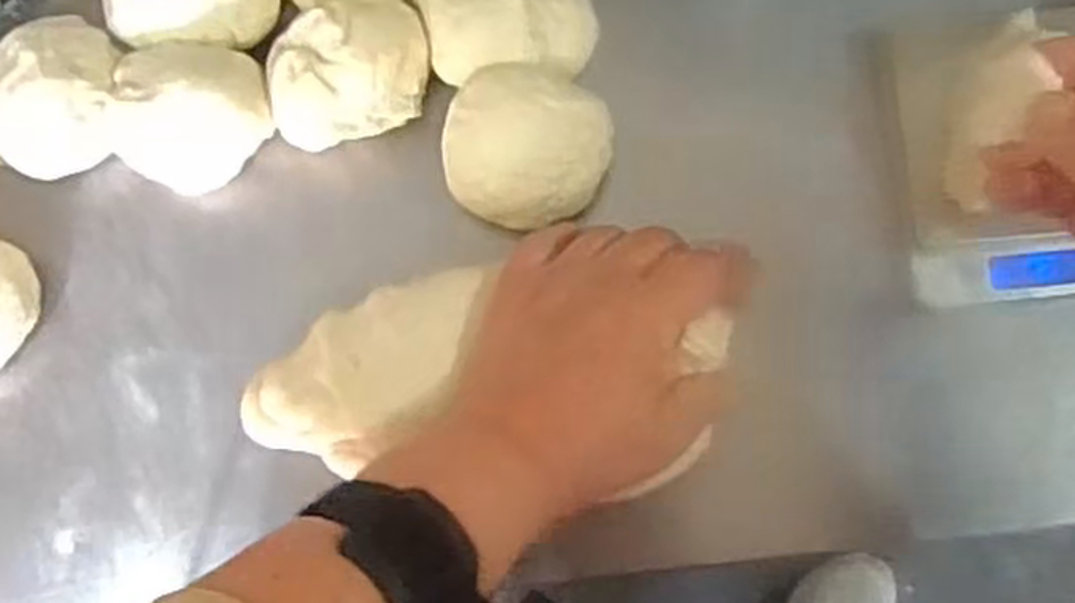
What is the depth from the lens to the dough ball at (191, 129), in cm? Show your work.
Edges: (108, 125), (274, 125)
True size across the line of sight ≈ 7.1 cm
Size in pixels = 274 - 108 = 166 px
Focal length ≈ 1150 px
Distance from the camera = focal length · true size / size in pixels = 1150 · 7.1 / 166 = 49.2 cm
